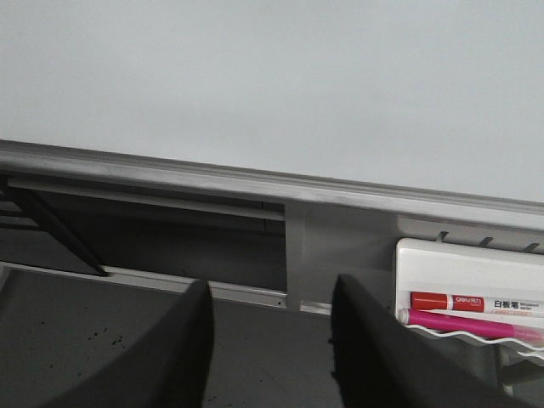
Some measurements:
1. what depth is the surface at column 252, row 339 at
103.1cm
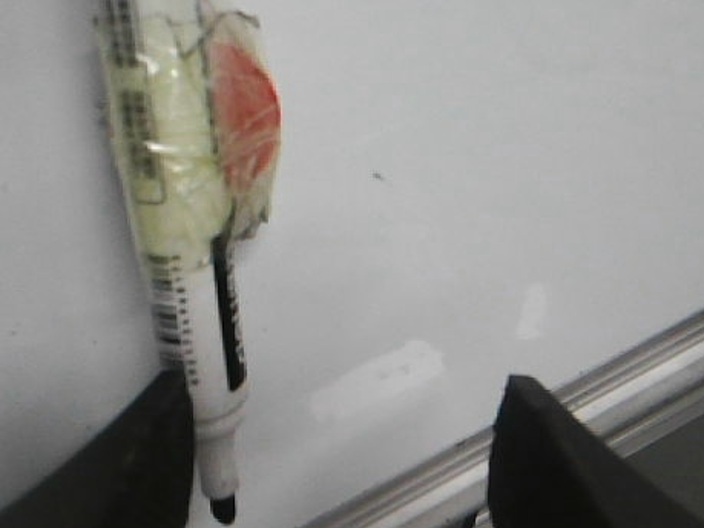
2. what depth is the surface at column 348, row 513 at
18.6cm
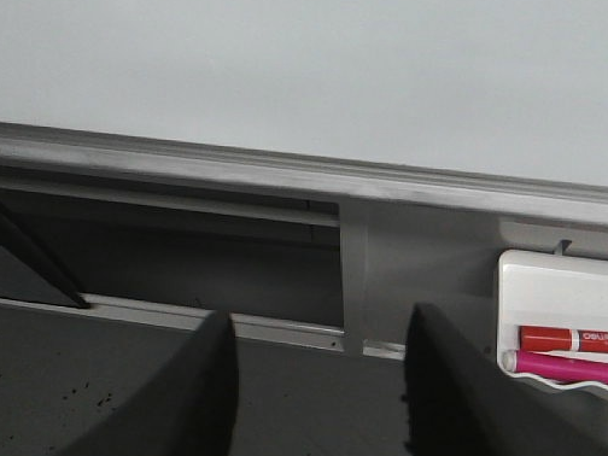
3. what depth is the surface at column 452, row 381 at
8.6cm
